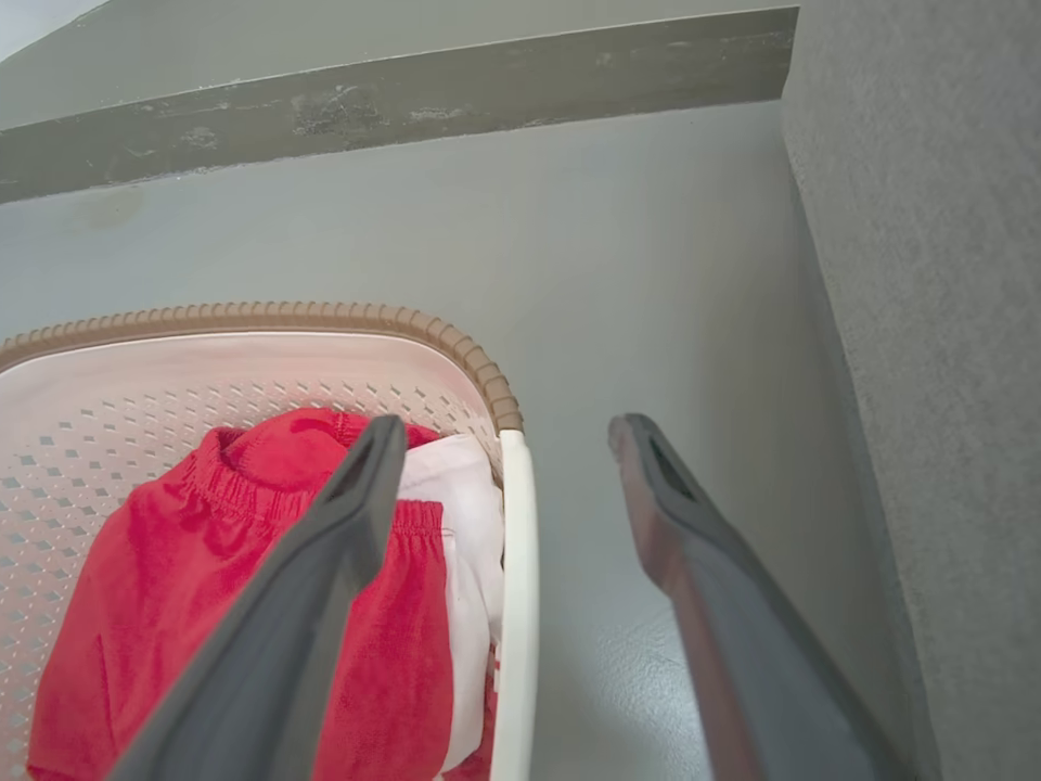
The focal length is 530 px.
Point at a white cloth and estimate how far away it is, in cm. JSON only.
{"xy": [445, 475], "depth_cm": 23.6}
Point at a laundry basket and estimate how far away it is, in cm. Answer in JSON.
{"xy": [79, 408], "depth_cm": 26.0}
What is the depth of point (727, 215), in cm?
37.2
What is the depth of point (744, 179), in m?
0.38
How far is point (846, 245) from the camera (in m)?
0.20
